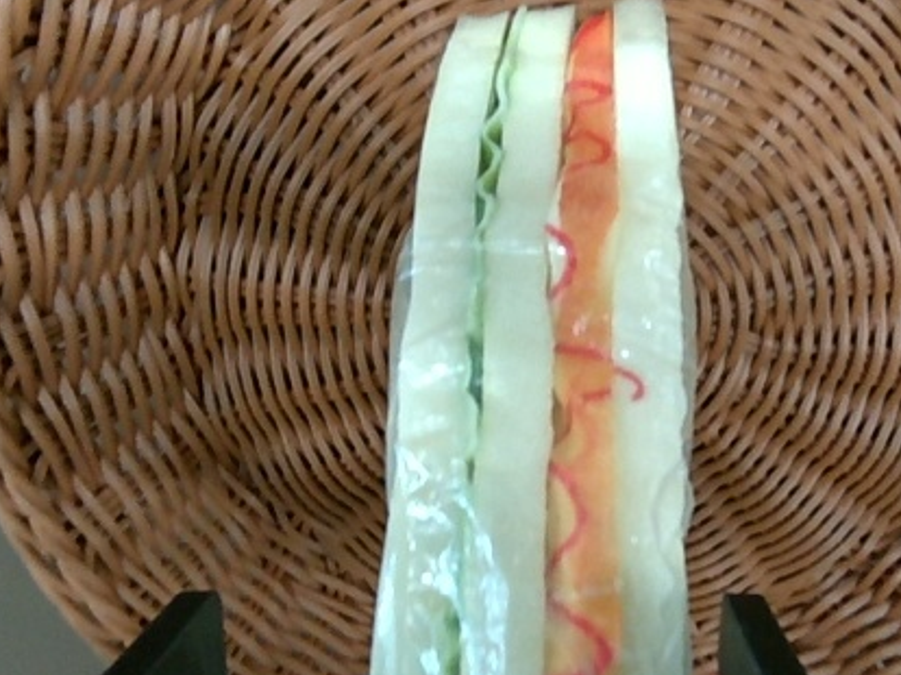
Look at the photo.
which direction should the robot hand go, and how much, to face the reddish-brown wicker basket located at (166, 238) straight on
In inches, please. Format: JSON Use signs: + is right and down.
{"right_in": -3, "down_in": -3}

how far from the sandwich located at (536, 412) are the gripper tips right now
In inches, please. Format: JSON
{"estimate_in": 2}

